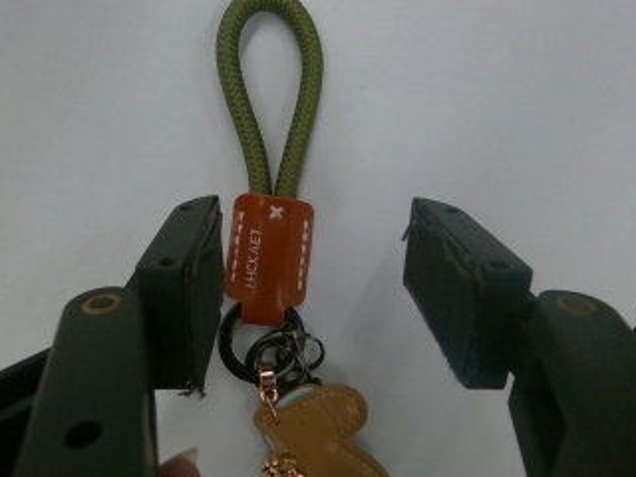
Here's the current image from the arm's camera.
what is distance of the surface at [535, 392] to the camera The z-distance from the camera to the surface at [535, 392] is 0.073 m.
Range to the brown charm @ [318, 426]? The distance from the camera to the brown charm @ [318, 426] is 0.138 m.
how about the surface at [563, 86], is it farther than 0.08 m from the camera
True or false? True
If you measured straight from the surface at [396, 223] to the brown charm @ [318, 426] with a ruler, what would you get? The vector from the surface at [396, 223] to the brown charm @ [318, 426] has a length of 0.071 m.
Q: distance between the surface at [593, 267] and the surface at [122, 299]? Straight-line distance, the surface at [593, 267] to the surface at [122, 299]: 0.159 m.
